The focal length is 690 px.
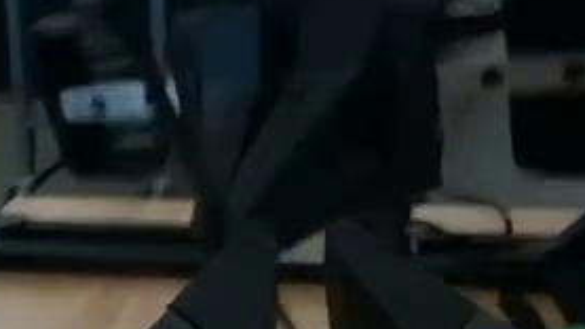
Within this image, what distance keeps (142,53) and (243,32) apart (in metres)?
0.058

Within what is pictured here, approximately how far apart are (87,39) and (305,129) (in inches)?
4.27

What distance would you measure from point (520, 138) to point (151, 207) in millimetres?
533

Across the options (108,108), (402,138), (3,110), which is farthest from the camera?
(3,110)

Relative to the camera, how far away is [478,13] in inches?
7.36

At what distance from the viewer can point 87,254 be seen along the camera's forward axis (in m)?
0.565

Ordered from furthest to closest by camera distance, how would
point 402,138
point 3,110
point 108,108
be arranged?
1. point 3,110
2. point 108,108
3. point 402,138

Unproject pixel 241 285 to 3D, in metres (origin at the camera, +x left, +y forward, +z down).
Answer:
(0.006, 0.082, 0.014)

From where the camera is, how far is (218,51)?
0.598ft

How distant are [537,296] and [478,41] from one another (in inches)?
14.58

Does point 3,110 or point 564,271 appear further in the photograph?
point 3,110

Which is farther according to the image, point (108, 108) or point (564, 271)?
point (564, 271)

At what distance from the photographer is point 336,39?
16.9 centimetres

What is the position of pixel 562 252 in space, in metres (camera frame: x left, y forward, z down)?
(-0.198, 0.522, 0.064)

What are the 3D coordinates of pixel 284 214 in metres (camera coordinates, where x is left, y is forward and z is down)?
(0.002, 0.147, 0.010)

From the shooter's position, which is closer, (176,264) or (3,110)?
(176,264)

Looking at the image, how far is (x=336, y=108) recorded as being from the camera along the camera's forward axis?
6.11 inches

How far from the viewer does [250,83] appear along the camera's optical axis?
0.564 feet

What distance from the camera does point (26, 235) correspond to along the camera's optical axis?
23.44 inches

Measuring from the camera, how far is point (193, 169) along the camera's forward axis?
0.555ft

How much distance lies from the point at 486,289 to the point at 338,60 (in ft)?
1.373

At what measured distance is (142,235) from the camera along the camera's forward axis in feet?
1.973

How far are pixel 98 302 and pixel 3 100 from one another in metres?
3.955
